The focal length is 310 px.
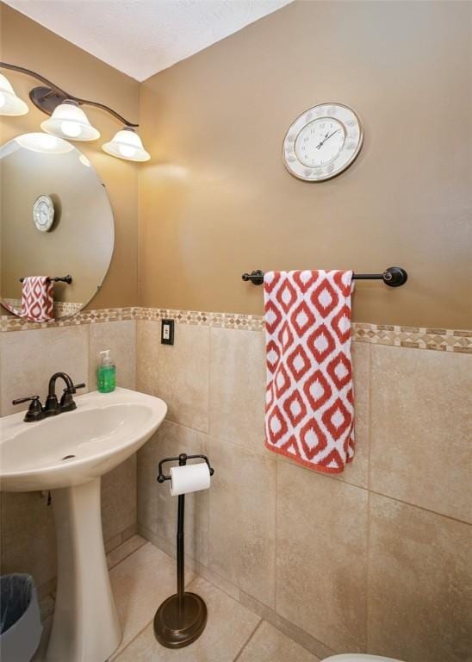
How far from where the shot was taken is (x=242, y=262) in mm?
1246

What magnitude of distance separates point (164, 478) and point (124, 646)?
0.63 metres

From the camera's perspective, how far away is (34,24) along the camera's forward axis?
3.93 feet

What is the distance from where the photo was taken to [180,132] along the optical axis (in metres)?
1.42

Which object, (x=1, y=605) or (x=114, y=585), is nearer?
(x=1, y=605)

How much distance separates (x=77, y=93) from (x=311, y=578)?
2163 mm

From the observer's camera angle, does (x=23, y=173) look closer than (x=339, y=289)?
No

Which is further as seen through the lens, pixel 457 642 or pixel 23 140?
pixel 23 140

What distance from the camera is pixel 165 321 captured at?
1.50 metres

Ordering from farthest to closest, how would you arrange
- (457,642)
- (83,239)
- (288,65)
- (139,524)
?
(139,524) > (83,239) > (288,65) > (457,642)

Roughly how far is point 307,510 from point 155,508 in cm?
88

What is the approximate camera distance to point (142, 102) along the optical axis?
5.13ft

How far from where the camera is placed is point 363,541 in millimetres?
1011

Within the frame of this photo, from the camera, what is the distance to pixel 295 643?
1181 millimetres

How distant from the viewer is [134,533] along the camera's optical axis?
1701 mm

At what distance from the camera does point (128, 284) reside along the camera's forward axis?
1593mm

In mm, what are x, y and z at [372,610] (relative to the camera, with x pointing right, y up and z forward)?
(444, -909, 1009)

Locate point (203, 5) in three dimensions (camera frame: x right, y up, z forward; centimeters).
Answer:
(-12, 119, 114)

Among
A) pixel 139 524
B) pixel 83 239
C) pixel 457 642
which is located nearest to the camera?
pixel 457 642

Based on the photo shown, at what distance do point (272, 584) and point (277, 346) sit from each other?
3.17 feet

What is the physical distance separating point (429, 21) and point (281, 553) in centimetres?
178

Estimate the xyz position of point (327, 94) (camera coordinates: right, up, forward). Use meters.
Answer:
(0.30, 0.78, 1.03)

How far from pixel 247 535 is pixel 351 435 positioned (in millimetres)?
668
